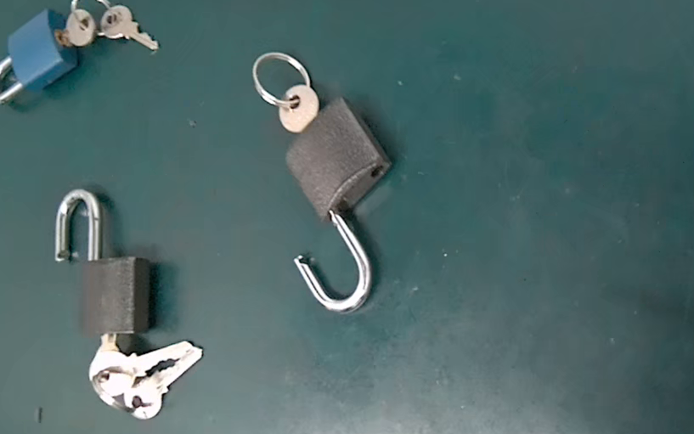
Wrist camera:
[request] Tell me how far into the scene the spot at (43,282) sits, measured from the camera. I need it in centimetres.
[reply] 28.9 cm
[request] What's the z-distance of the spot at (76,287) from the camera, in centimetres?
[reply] 27.9 cm
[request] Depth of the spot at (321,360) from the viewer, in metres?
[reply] 0.216 m
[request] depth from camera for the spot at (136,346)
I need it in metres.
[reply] 0.258 m
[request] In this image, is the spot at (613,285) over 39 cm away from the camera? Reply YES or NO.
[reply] NO
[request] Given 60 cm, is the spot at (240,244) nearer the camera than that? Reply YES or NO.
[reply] YES
